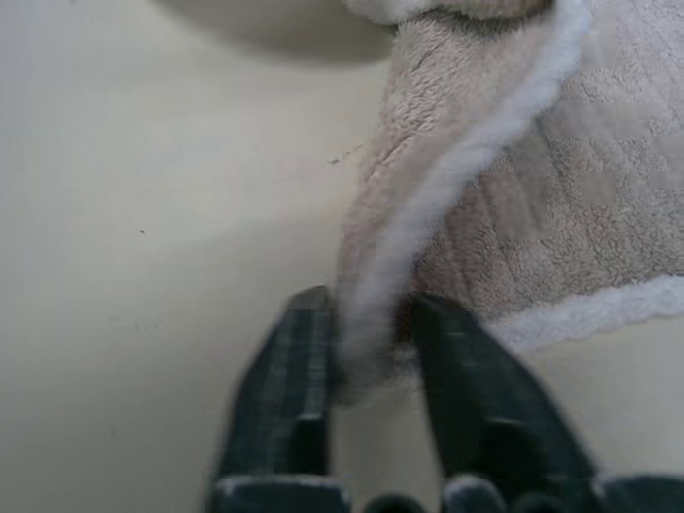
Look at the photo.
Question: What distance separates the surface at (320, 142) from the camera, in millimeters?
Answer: Around 133 millimeters.

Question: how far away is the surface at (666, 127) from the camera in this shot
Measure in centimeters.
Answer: The depth is 12.2 centimeters.

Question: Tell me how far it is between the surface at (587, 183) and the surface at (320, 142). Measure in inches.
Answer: Around 3.1 inches, point to point.

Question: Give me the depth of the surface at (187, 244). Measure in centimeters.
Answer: It's roughly 11.9 centimeters from the lens.

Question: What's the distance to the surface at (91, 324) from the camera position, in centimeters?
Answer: The surface at (91, 324) sits about 11.0 centimeters away.

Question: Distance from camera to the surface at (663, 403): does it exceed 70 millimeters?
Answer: yes

